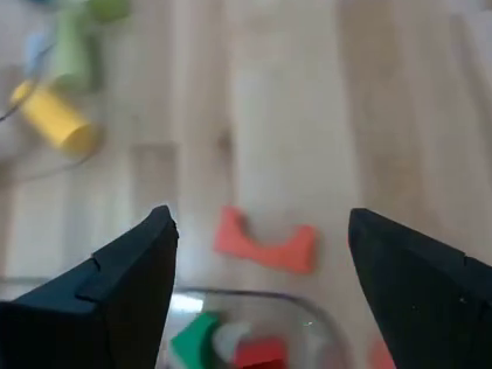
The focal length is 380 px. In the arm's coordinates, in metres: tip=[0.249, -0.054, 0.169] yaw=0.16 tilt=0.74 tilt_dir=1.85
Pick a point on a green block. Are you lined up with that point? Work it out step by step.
Green block: at (192, 341)
Spot straight below the gripper: (269, 279)
Offset right in the picture ≈ -0.046 m
Offset up in the picture ≈ -0.037 m
Picture right, in the arm's axes = (cos(yaw), sin(yaw)) = (cos(0.16), sin(0.16)) = (0.987, 0.159)
Picture up, in the arm's axes = (-sin(yaw), cos(yaw)) = (-0.159, 0.987)
Move = offset right × picture right + offset up × picture up = -0.046 × (0.987, 0.159) + (-0.037) × (-0.159, 0.987) = (-0.040, -0.044) m
Target = tip + move = (0.249, -0.054) + (-0.040, -0.044) = (0.209, -0.098) m
Distance to move = √((-0.040)² + (-0.044)²) = 0.059 m
Lined up (within 0.02 m)? 0.059 ≥ 0.02, so no
